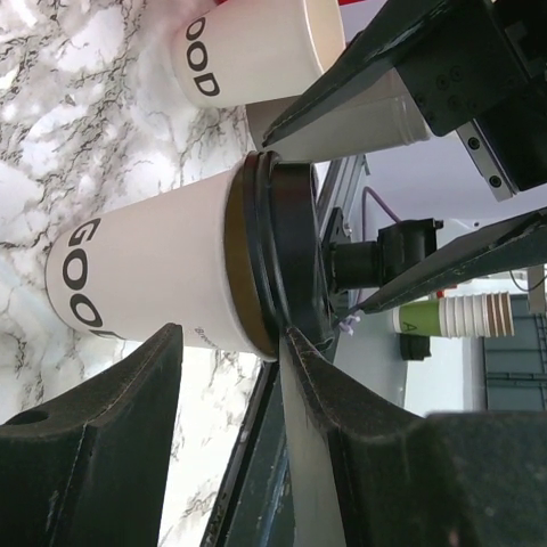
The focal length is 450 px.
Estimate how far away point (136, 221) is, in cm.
18.5
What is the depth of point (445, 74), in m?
0.186
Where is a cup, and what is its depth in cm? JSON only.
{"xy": [247, 51], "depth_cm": 29.8}
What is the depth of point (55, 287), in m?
0.218
